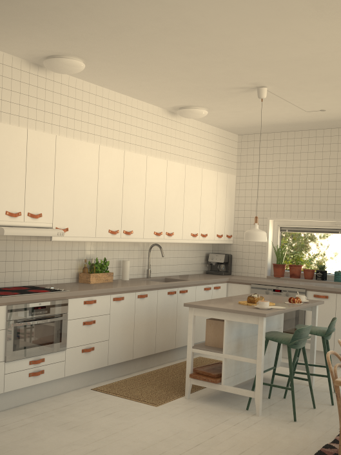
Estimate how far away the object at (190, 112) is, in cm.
649.0
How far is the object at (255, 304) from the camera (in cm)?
526.7
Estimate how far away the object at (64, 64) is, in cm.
481.3
